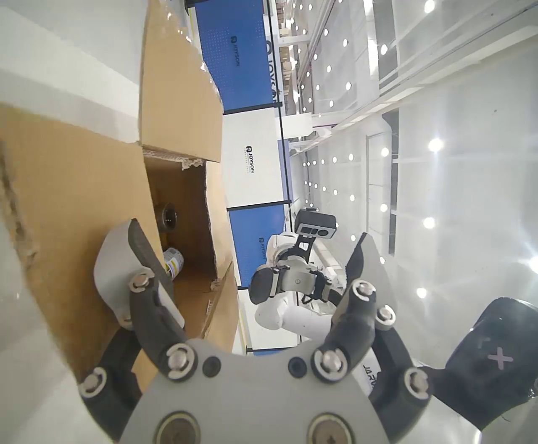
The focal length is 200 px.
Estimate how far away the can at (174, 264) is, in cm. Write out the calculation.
True size ≈ 5.4 cm
Endpoints: (172, 247), (176, 276)
Apparent size = √((176 − 172)² + (276 − 247)²) = 29 px
Depth = focal length × true size ÷ apparent size = 200 × 5.4 ÷ 29 = 37.2 cm
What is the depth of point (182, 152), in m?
0.216
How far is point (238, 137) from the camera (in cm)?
293.2
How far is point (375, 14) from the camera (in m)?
4.017
